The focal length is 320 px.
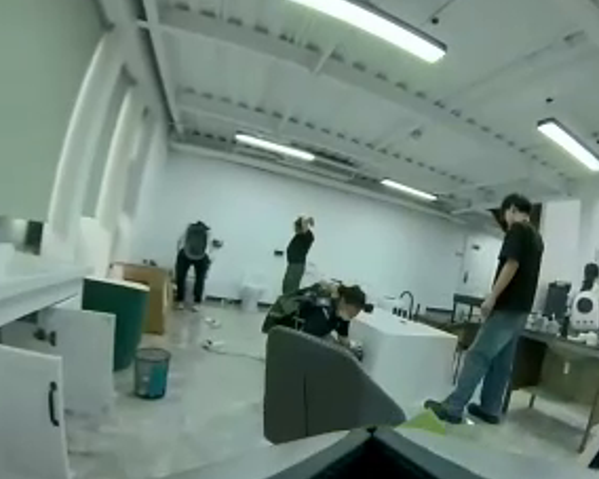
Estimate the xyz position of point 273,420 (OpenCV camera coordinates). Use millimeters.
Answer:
(-95, 532, 856)

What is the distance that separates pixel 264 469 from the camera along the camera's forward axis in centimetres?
7.1

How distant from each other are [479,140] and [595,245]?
7.499 feet

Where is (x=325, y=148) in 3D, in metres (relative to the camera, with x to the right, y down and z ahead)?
(0.358, -1.325, 4.550)

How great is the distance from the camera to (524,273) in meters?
1.70

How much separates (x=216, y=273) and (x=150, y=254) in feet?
3.29

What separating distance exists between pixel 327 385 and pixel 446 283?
438.5cm

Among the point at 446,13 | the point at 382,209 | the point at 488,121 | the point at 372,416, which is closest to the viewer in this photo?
the point at 372,416

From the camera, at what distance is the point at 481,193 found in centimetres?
431.7

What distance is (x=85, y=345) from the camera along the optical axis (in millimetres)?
1190

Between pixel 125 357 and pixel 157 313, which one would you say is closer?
pixel 125 357

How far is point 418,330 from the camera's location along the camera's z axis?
251.1cm

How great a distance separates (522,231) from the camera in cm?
174.5

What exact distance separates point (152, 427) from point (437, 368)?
213.9 centimetres

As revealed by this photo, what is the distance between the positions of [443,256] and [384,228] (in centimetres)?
103.5

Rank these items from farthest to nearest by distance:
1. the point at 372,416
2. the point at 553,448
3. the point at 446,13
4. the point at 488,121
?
the point at 488,121 → the point at 446,13 → the point at 553,448 → the point at 372,416

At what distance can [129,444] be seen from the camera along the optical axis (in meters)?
1.30

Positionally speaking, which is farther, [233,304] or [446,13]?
[233,304]

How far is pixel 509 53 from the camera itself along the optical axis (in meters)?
1.97

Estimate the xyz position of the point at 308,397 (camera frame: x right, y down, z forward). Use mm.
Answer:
(13, 401, 747)

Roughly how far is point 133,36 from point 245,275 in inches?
129.64

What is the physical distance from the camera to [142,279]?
10.123ft

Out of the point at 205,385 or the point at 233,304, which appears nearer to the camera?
the point at 205,385
